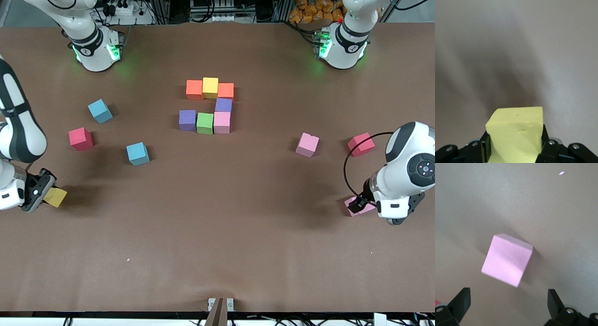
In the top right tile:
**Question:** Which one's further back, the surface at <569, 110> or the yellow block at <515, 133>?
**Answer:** The surface at <569, 110>.

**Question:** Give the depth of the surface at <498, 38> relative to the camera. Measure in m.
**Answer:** ~0.219 m.

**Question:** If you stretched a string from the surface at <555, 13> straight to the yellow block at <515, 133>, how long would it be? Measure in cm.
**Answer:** ~18.8 cm.

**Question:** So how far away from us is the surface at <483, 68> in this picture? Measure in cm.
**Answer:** ~22.4 cm.

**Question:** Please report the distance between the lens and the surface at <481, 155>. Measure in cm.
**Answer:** ~9.6 cm.

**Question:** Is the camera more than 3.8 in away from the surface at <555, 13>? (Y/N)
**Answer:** Y.

